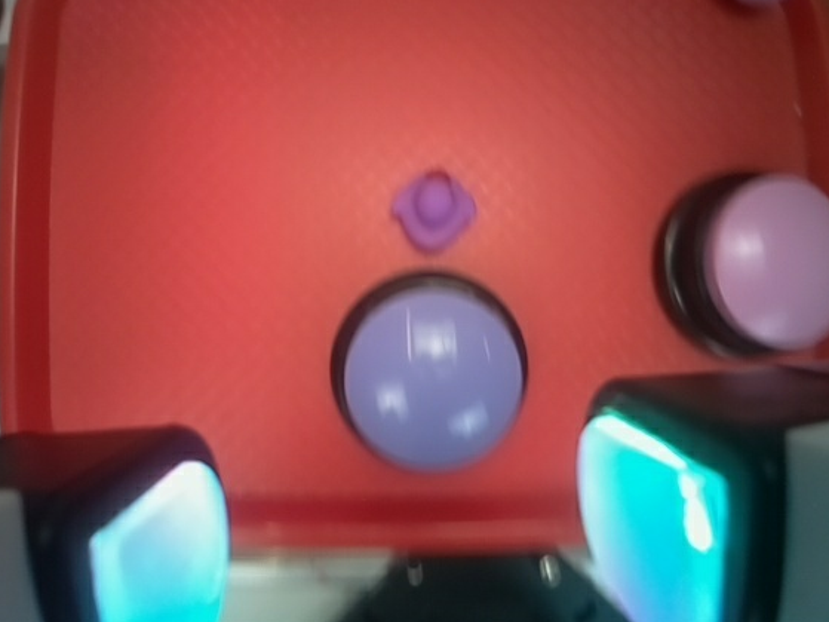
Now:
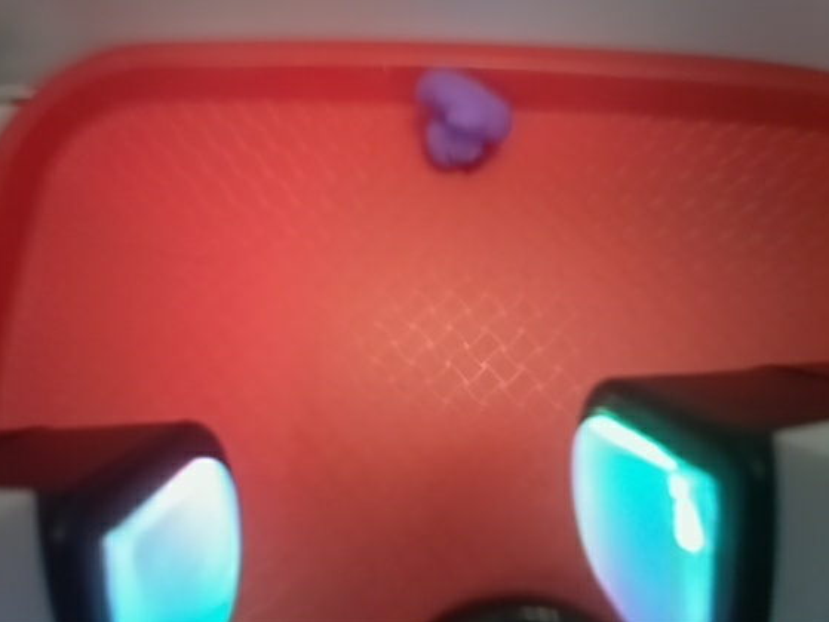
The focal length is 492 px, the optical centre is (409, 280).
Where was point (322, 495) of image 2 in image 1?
[290, 216]
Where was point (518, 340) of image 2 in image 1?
[421, 107]
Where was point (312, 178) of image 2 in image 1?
out of view
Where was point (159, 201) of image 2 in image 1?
[152, 24]
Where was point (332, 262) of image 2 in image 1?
[285, 59]
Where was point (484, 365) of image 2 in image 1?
[397, 125]
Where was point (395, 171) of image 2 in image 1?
out of view
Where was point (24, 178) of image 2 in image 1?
[46, 17]
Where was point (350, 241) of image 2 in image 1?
[297, 43]
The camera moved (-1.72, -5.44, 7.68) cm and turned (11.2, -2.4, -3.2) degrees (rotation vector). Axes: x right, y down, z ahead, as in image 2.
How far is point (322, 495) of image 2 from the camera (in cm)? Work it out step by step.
Match in image 1: (290, 216)
Lens distortion: small
With the camera's turn undone = (290, 216) rotated by (-11.2, 2.4, 3.2) degrees = (313, 307)
Parallax in y = 307 - 495 = -188 px
Pixels from centre = 307 - 280 = 27 px
Depth = (focal length * move down - pixels from centre * move ahead) / parallax = (492 * (-5.44) - 27 * 7.68) / (-188) = (-2676.48 - 207.36) / (-188) = -2883.84 / (-188) = 15.3 cm
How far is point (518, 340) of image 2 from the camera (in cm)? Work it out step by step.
Match in image 1: (421, 107)
Lens distortion: small
With the camera's turn undone = (421, 107) rotated by (-11.2, 2.4, 3.2) degrees = (447, 210)
Parallax in y = 210 - 340 = -130 px
Pixels from centre = 210 - 280 = -70 px
Depth = (focal length * move down - pixels from centre * move ahead) / parallax = (492 * (-5.44) - (-70) * 7.68) / (-130) = (-2676.48 - (-537.6)) / (-130) = -2138.88 / (-130) = 16.5 cm
